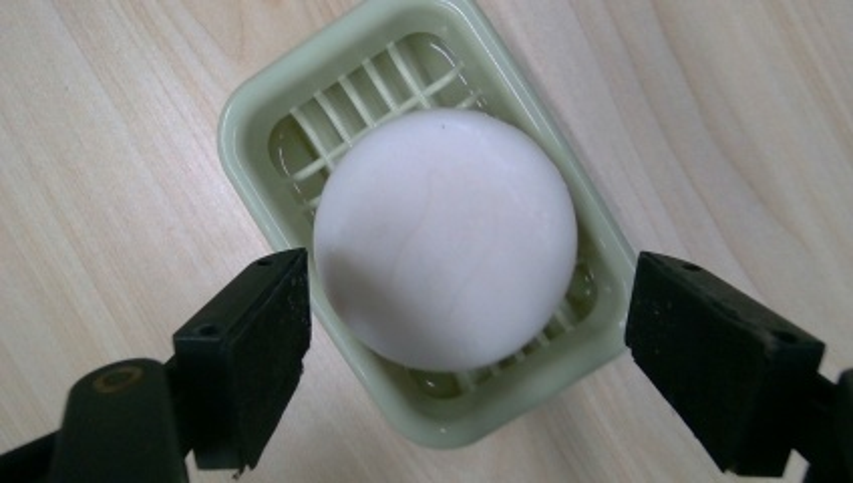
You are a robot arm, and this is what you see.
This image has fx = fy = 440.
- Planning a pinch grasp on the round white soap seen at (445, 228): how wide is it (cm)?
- 6.2 centimetres
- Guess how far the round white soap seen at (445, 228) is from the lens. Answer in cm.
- 10.4 centimetres
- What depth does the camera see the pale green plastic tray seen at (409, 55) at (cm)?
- 13.7 centimetres
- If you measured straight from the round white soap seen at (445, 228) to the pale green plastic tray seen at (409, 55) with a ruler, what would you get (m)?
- 0.065 metres
